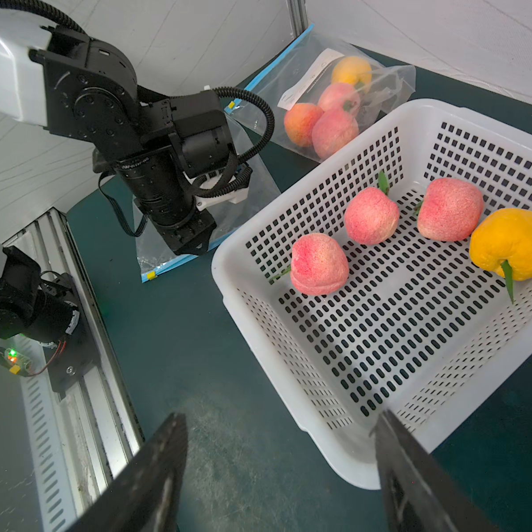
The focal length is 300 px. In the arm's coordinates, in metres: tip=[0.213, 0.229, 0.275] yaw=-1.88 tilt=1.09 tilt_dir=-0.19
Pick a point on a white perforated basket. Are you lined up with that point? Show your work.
White perforated basket: pixel (359, 474)
Where the gripper would land if lowered vertically: (326, 462)
Error right in the image ≈ 0.023 m
Error up in the image ≈ -0.007 m
Image right, in the arm's axes = (cos(yaw), sin(yaw)) = (cos(-1.88), sin(-1.88)) = (-0.304, -0.953)
Image up, in the arm's axes = (-sin(yaw), cos(yaw)) = (0.953, -0.304)
Move = error right × image right + error up × image up = 0.023 × (-0.304, -0.953) + (-0.007) × (0.953, -0.304) = (-0.014, -0.020) m
Goal = tip + move = (0.213, 0.229) + (-0.014, -0.020) = (0.199, 0.209) m
Length of the move = √((-0.014)² + (-0.020)²) = 0.024 m
Lined up (within 0.02 m)? 0.024 ≥ 0.02, so no
